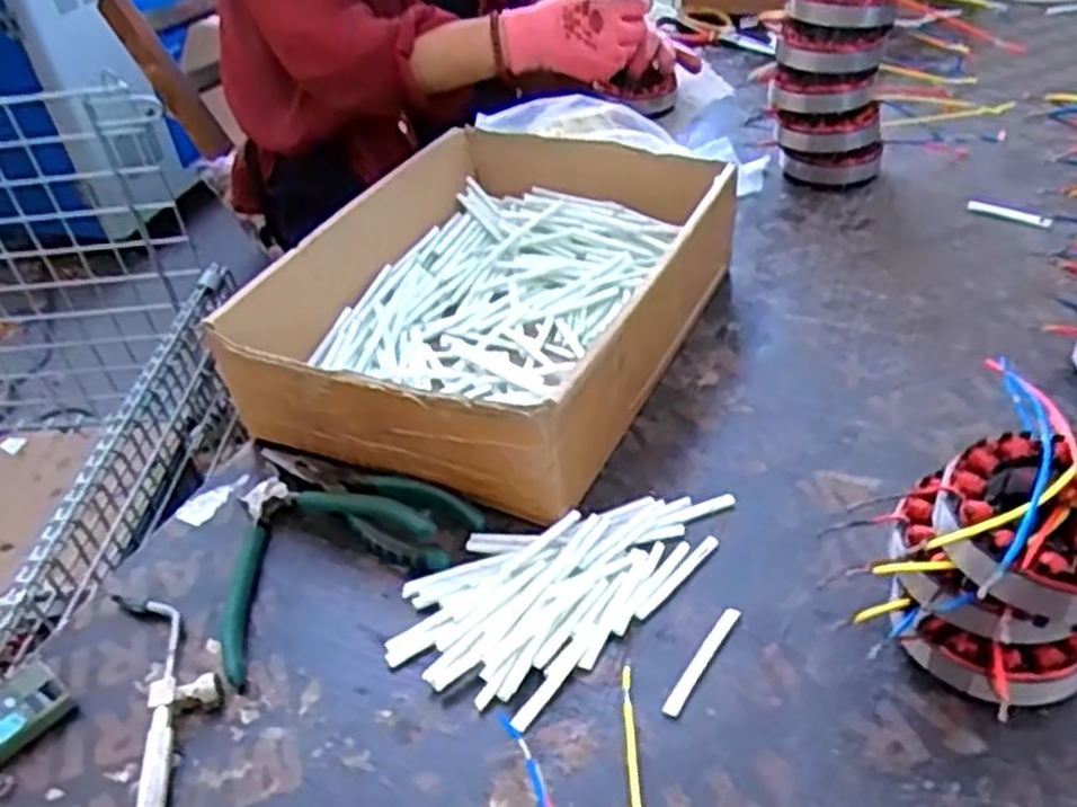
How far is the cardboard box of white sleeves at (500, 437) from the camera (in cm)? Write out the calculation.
Edge pixels: (206, 318), (699, 318)
True size: about 34.9 cm
Apparent size = 699 - 206 = 493 px
Focal length: about 900 px
Distance from the camera = focal length * true size / apparent size = 900 * 34.9 / 493 = 63.7 cm
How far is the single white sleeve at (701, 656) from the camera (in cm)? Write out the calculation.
Edge pixels: (734, 608), (667, 717)
True size: about 6.2 cm
Apparent size = sqrt((734 - 667)^2 + (717 - 608)^2) = 128 px
Distance from the camera = focal length * true size / apparent size = 900 * 6.2 / 128 = 43.6 cm
